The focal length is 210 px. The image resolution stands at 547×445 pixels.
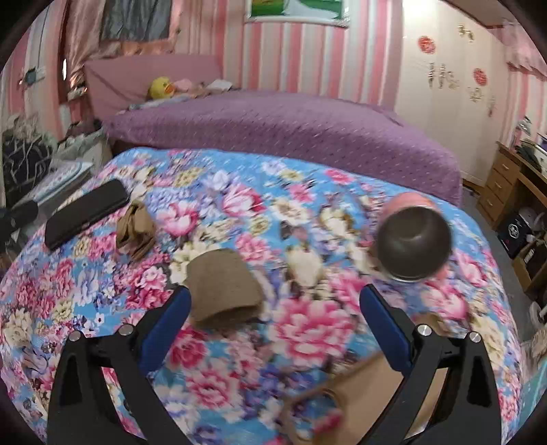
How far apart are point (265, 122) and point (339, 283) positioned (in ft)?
2.596

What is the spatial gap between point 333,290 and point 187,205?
0.614ft

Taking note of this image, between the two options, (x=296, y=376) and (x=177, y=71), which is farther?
(x=177, y=71)

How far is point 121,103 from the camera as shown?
43.40 inches

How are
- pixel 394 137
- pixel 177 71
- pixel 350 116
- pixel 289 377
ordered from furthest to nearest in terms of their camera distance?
pixel 177 71 > pixel 350 116 > pixel 394 137 > pixel 289 377

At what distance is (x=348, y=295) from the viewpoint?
16.0 centimetres

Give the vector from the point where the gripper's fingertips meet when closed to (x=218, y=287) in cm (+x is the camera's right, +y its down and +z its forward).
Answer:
(-4.0, 0.7, 0.9)

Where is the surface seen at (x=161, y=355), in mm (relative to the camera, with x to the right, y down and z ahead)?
(-48, 55, 67)

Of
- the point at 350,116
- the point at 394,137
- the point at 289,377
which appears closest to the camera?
the point at 289,377

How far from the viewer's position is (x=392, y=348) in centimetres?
6.6

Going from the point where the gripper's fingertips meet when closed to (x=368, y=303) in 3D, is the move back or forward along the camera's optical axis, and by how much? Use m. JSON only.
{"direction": "back", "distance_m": 0.034}

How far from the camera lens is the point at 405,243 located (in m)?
0.187

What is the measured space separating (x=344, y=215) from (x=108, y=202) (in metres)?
0.309

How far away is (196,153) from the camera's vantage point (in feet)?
1.139

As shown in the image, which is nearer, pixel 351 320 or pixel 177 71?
pixel 351 320

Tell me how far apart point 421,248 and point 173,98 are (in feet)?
6.198

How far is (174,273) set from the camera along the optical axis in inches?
6.61

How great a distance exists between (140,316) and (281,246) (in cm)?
14.2

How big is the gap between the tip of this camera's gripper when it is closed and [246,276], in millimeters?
32

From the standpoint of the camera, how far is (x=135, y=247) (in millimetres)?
178

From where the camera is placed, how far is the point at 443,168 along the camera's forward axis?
2.155ft

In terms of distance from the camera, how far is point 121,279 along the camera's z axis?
155 mm

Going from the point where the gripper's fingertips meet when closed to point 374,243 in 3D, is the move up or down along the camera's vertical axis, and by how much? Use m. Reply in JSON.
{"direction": "up", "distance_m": 0.020}

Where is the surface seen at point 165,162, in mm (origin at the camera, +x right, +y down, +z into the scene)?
(-188, -108, 321)

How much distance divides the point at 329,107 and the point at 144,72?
1.591m

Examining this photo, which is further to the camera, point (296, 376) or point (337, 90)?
point (337, 90)

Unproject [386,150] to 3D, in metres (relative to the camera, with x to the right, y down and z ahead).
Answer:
(0.444, -0.296, 0.714)
